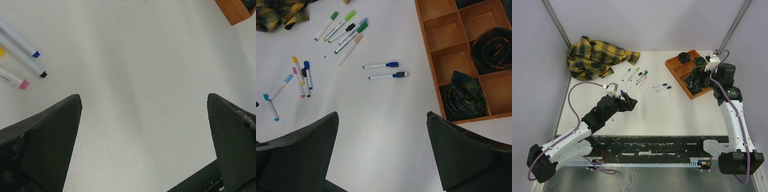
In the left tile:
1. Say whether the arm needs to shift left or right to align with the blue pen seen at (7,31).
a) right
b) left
b) left
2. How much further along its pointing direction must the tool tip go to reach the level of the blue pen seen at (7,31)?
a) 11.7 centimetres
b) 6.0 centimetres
a) 11.7 centimetres
